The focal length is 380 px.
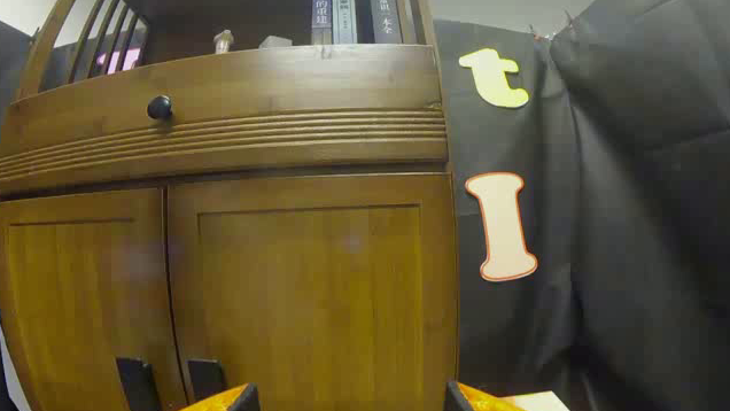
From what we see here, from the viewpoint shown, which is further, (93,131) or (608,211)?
(608,211)

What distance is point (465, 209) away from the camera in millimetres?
799

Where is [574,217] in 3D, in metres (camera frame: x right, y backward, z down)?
(0.526, -0.823, 0.024)

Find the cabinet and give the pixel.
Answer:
(223, 271)

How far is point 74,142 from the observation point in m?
0.171

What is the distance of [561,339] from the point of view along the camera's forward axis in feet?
2.511

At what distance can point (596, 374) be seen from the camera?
2.423ft

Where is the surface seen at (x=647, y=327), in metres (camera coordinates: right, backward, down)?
(0.726, -0.688, 0.329)

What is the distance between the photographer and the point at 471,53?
0.941m

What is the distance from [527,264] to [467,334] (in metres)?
0.228

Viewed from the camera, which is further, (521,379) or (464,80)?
(464,80)

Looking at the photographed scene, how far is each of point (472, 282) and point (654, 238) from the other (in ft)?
1.733

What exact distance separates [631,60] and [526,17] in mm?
416

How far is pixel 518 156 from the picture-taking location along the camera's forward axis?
84.8 centimetres

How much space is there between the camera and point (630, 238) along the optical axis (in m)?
0.794

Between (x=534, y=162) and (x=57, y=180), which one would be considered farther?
(x=534, y=162)

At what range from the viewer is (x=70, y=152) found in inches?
6.70

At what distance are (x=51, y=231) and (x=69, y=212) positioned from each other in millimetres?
21
